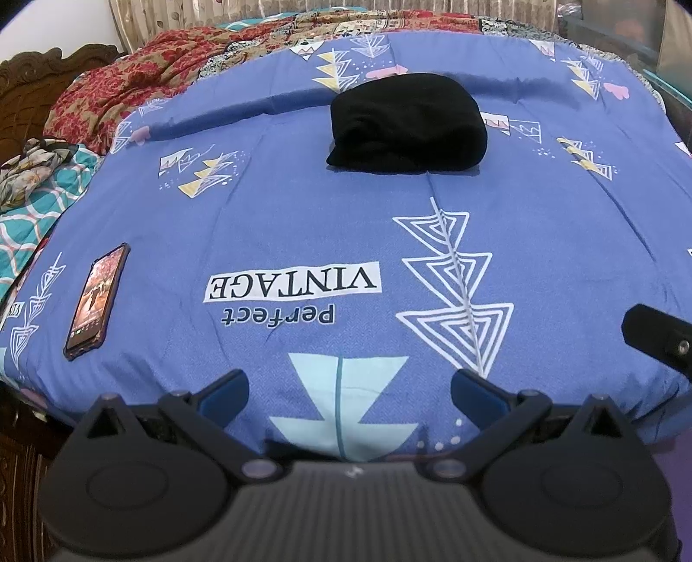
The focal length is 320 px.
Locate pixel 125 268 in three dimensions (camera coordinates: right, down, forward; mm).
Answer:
(-277, -33, 312)

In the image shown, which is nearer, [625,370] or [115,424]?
[115,424]

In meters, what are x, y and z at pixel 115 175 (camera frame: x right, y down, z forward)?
(-0.508, -0.255, 0.503)

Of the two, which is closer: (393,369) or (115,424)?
(115,424)

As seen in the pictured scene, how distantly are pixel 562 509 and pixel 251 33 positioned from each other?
1.272m

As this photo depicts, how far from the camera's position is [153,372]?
22.0 cm

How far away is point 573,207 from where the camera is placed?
299 millimetres

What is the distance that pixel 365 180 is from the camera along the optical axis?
36.2cm

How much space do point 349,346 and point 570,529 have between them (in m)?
0.201

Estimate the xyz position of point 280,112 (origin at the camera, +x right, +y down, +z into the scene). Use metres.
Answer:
(-0.144, -0.354, 0.536)

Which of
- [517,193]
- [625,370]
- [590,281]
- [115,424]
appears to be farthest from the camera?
[517,193]

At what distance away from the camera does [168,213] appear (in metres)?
0.368

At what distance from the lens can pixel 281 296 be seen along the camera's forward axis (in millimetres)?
268

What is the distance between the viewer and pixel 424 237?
29.3 centimetres

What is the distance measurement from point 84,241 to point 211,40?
2.908ft

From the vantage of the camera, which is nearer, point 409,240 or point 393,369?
point 393,369

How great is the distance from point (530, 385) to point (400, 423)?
96 millimetres

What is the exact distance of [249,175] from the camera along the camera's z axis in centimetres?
39.5

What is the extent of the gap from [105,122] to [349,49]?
0.637 m

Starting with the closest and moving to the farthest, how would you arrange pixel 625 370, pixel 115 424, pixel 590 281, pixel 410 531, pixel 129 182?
pixel 410 531 → pixel 115 424 → pixel 625 370 → pixel 590 281 → pixel 129 182

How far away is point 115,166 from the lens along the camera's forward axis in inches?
20.84

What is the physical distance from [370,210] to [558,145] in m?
0.343

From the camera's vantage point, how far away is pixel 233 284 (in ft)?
0.916
